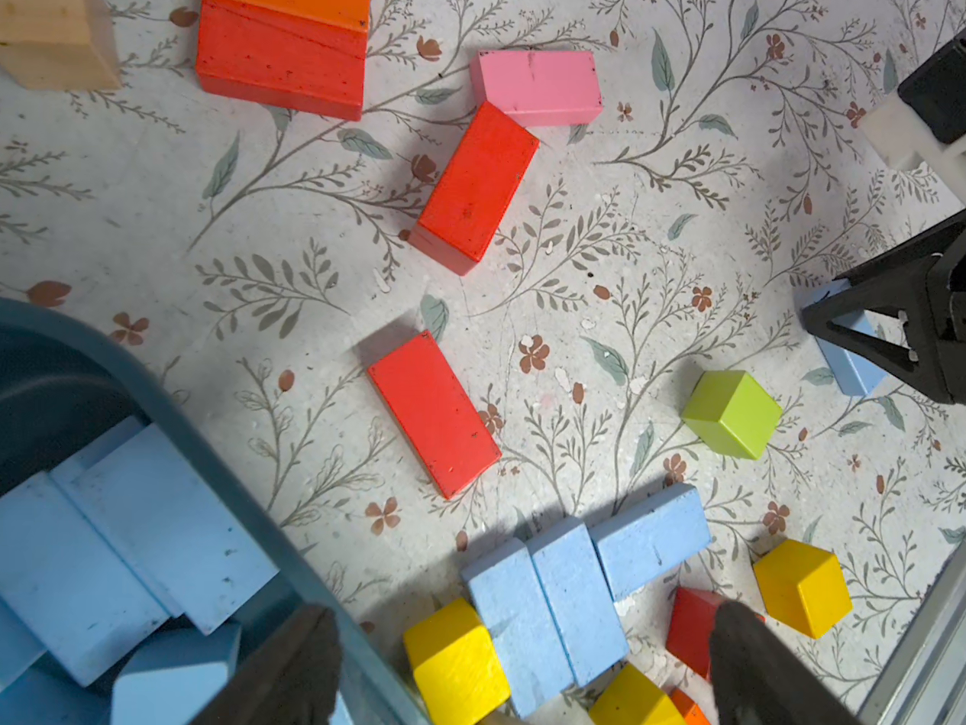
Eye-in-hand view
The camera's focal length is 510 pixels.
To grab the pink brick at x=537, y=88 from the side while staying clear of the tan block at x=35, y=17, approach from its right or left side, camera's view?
Right
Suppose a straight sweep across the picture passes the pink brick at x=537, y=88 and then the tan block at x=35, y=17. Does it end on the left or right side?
Left
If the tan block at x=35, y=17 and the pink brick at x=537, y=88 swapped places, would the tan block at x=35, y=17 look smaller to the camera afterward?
Yes
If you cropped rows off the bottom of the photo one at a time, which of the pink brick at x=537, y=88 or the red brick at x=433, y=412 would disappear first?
The red brick
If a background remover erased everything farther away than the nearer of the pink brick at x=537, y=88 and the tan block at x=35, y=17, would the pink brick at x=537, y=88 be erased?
Yes
